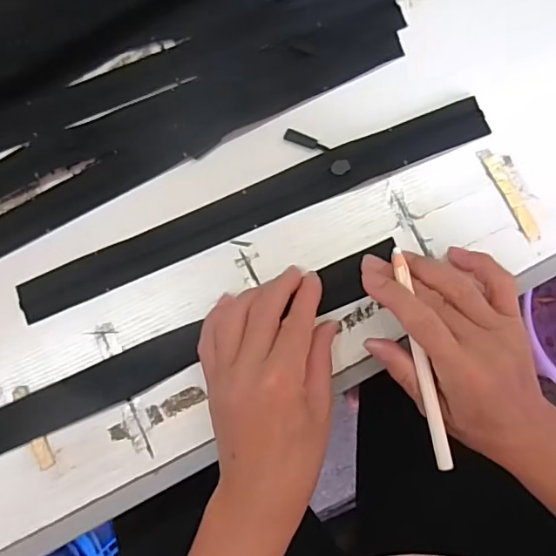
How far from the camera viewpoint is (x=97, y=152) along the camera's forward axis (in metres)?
0.389

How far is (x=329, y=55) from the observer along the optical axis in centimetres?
38.3

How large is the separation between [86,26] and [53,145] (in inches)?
3.81

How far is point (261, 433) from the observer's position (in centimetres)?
29.0

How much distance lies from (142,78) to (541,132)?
0.294 meters

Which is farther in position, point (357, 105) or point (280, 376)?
point (357, 105)

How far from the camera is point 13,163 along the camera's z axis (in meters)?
0.386

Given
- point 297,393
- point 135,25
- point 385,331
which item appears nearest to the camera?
point 297,393

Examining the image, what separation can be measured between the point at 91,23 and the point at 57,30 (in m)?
0.025

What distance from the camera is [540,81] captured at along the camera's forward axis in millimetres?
371

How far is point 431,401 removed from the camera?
319 mm

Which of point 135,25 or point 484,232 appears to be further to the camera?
point 135,25

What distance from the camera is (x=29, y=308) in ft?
1.223

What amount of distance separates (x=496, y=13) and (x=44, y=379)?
41.9 centimetres

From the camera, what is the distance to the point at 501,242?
35.5 centimetres

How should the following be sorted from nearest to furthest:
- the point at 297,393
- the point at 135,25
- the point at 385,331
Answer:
the point at 297,393 → the point at 385,331 → the point at 135,25

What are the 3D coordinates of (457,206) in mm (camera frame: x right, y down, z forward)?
(125, -49, 361)

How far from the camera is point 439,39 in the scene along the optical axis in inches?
14.94

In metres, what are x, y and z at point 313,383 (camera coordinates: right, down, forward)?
(0.022, 0.064, 0.318)

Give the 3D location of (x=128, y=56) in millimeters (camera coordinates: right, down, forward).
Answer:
(-115, -171, 399)

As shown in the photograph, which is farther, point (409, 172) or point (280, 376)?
point (409, 172)

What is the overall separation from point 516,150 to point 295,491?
0.270m

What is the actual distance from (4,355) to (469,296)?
0.319 m
